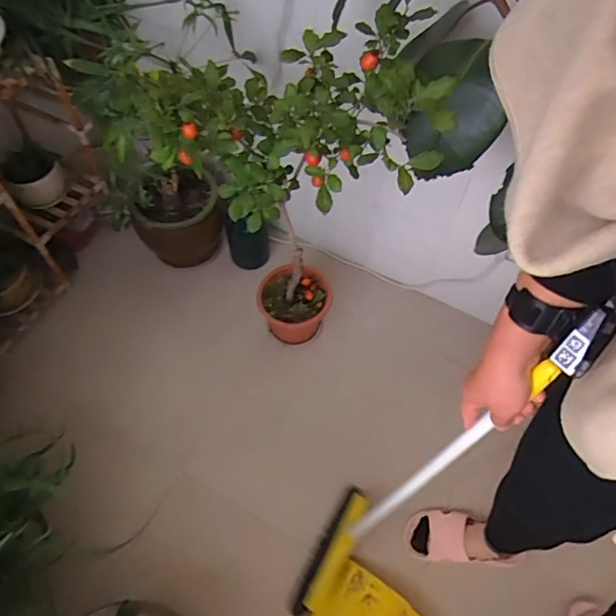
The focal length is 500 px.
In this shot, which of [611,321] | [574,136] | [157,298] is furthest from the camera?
[157,298]

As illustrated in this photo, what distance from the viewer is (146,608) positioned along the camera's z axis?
0.938 meters

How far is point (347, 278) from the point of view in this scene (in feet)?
5.195

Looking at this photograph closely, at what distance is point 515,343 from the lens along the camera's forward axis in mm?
514

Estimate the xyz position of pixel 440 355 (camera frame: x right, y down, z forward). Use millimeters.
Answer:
(439, 150, 1672)

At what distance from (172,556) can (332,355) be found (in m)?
0.727

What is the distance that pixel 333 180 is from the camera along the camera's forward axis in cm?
76.5

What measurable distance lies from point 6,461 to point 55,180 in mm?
693

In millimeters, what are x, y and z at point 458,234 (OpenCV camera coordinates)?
(378, -191, 1242)

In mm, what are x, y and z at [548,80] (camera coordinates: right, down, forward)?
(167, -159, 336)

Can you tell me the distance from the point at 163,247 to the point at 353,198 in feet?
1.866

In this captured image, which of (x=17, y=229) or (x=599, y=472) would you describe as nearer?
(x=599, y=472)

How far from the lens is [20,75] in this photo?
3.374ft

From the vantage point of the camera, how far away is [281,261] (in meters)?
1.570

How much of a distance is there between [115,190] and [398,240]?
0.810 metres

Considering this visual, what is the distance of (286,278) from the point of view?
1.349m

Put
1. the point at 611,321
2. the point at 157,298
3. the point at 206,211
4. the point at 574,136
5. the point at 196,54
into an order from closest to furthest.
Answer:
the point at 574,136 → the point at 611,321 → the point at 196,54 → the point at 206,211 → the point at 157,298

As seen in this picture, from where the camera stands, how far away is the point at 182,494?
1257 mm

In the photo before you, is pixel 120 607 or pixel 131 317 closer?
pixel 120 607

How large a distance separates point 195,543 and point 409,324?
890 mm

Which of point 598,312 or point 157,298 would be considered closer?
point 598,312

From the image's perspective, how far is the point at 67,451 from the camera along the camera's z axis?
111.6cm

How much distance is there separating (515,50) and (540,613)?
1188 millimetres
